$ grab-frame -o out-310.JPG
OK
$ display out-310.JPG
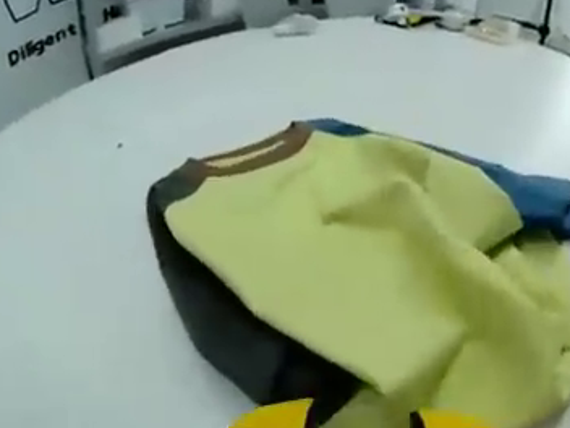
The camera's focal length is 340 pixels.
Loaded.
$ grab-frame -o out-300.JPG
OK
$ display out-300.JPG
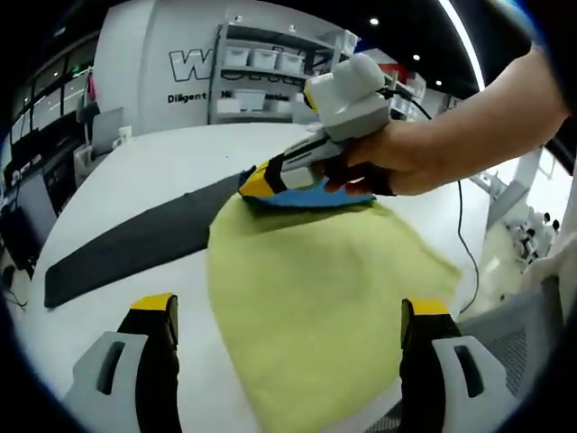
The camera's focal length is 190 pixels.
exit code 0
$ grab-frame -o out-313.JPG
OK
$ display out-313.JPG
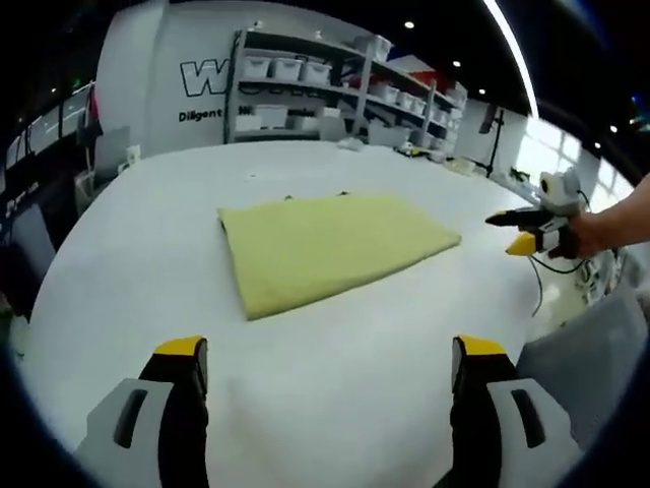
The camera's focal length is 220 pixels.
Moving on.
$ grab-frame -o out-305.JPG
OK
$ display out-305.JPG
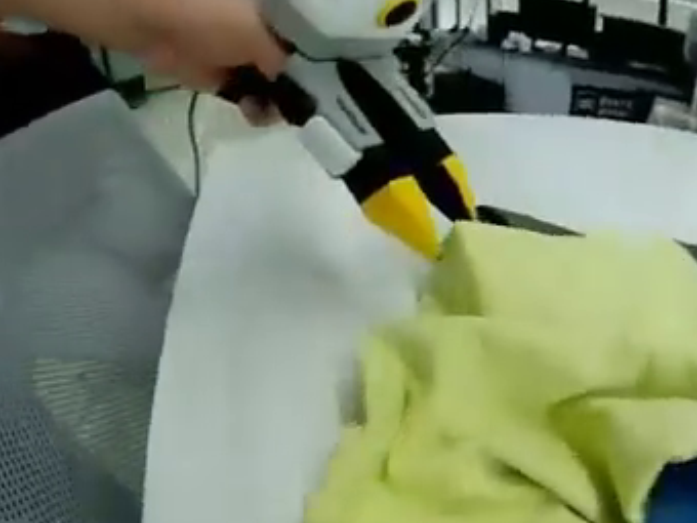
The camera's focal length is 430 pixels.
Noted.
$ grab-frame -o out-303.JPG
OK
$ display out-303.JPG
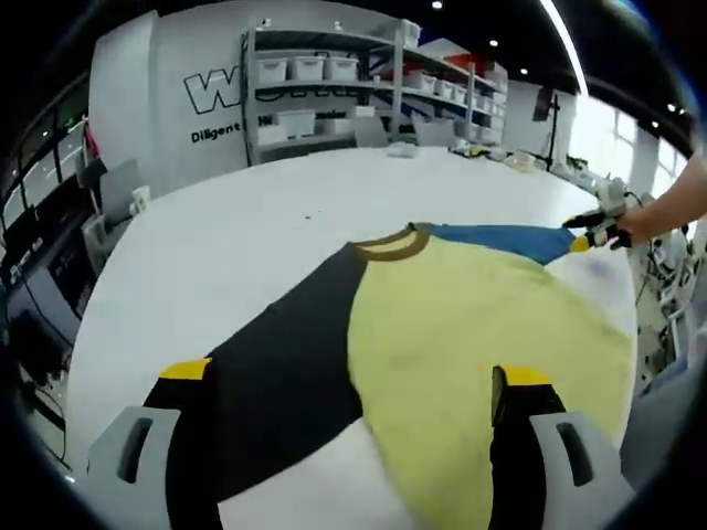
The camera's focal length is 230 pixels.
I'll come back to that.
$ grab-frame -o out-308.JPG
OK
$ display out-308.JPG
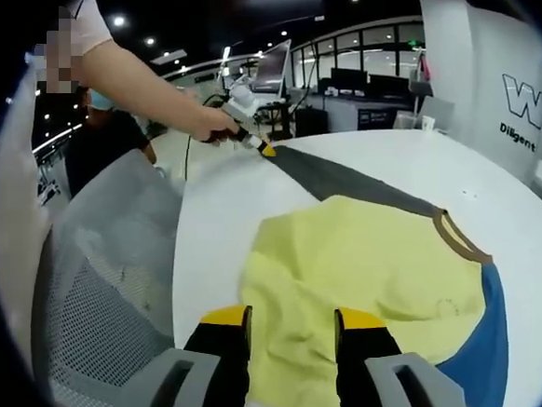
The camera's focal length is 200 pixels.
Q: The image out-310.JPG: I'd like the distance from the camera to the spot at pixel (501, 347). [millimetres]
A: 135 mm
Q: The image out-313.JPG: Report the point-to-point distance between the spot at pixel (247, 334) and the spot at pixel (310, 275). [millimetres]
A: 96 mm
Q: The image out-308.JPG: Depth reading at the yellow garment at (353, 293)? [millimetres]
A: 182 mm
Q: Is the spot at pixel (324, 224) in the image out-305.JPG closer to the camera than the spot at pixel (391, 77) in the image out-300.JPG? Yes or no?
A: yes
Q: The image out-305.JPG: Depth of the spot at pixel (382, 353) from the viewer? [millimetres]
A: 180 mm
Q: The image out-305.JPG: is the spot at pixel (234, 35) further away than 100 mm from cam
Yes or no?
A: yes
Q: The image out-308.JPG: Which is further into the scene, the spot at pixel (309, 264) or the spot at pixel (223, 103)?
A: the spot at pixel (223, 103)
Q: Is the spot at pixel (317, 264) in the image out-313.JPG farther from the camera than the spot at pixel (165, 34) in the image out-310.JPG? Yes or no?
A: no
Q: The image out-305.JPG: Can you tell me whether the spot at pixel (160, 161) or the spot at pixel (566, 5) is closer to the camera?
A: the spot at pixel (160, 161)
